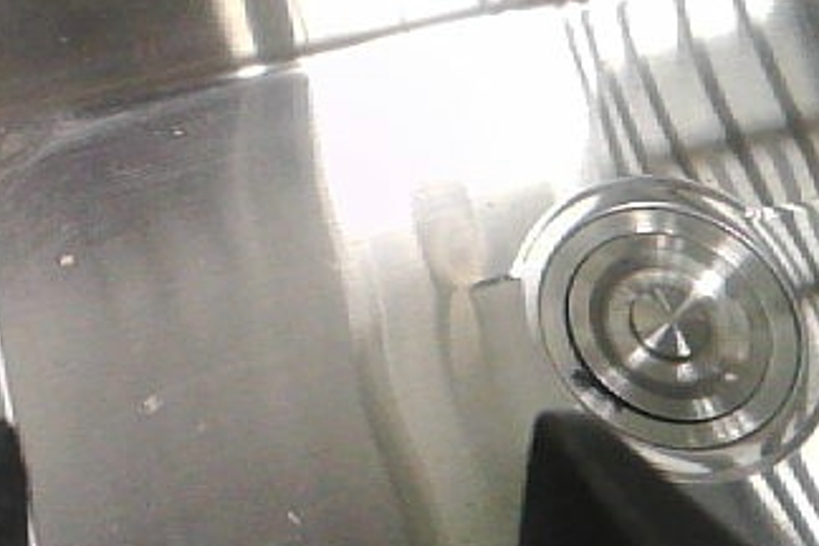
Which side of the fingers is the round steel drain at (671, 324) on, and how far over? Use inches. A rough figure will do. Don't use digits.

Right seven inches

How far does the hand need to go straight ahead to be even with the round steel drain at (671, 324)? Use inches. A rough figure will do. Don't use digits.

Fourteen inches

